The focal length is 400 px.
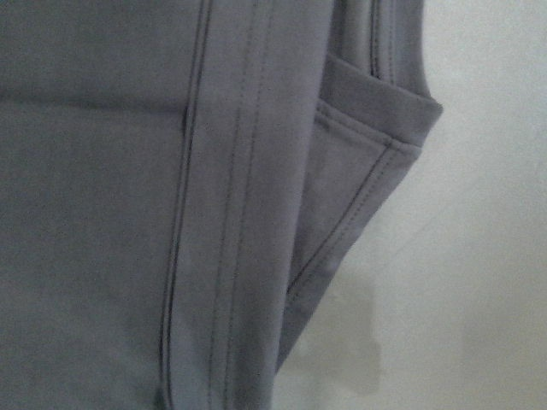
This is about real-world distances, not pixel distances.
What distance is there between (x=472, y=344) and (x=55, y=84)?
19.4 cm

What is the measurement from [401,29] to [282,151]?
0.07 m

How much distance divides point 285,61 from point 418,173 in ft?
0.23

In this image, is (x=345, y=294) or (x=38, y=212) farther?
(x=345, y=294)

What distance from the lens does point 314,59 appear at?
5.57 inches

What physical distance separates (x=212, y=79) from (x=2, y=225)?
83mm

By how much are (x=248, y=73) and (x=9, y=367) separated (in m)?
0.13

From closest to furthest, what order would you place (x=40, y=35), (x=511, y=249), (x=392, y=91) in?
(x=40, y=35), (x=392, y=91), (x=511, y=249)

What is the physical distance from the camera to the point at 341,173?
15.1 centimetres

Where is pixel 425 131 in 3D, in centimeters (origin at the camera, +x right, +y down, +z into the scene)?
(6.0, -2.8, 15.7)

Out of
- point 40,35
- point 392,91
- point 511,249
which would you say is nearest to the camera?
point 40,35

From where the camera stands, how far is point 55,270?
132 mm

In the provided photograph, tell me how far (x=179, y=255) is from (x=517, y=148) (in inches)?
6.00

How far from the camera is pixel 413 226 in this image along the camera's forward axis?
16.4 centimetres

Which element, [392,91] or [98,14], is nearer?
[98,14]

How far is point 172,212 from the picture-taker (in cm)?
13.7

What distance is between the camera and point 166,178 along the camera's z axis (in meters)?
0.14

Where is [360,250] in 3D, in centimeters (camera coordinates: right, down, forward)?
(3.4, 1.9, 15.8)

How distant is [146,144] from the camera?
134mm

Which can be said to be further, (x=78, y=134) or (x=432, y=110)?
(x=432, y=110)

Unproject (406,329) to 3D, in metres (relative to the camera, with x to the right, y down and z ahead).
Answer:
(0.055, 0.053, 0.166)

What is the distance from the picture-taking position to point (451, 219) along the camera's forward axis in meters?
0.17

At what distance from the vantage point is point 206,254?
0.14 metres
